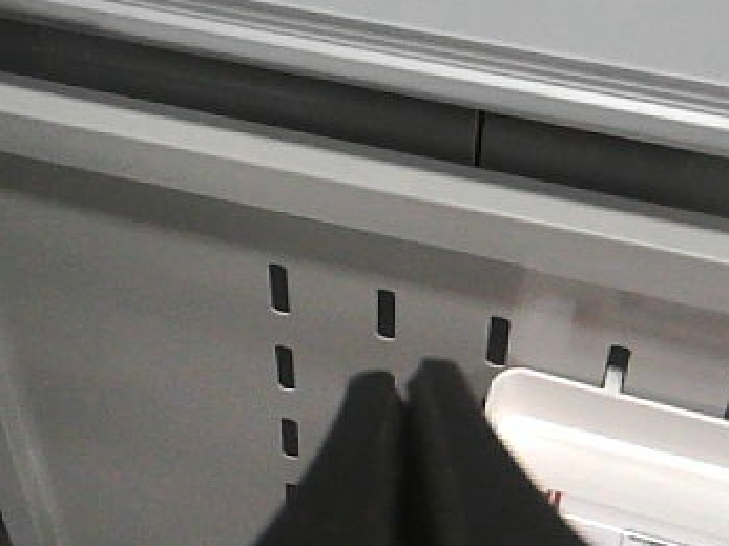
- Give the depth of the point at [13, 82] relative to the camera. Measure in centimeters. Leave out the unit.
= 34.5
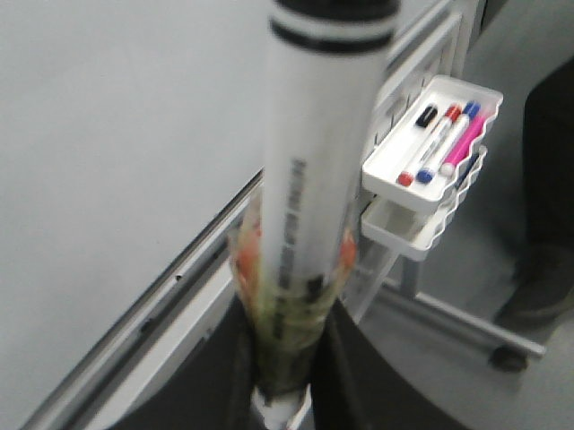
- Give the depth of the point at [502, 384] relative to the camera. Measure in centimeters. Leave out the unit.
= 98.1
